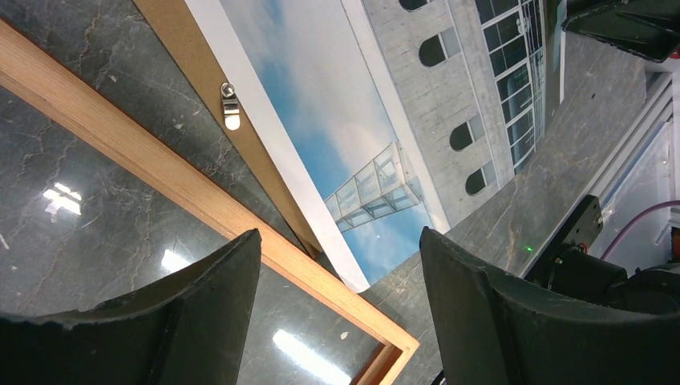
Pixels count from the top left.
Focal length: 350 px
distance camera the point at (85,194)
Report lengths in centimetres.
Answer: 15.9 centimeters.
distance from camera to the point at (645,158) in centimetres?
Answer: 48.7 centimeters.
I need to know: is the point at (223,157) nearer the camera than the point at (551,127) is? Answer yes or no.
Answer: Yes.
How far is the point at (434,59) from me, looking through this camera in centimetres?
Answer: 24.1 centimeters.
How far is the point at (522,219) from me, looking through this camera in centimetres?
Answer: 36.4 centimeters.
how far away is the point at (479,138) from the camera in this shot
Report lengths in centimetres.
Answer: 28.8 centimeters.
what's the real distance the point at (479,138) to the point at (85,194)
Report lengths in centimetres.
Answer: 26.9 centimeters.
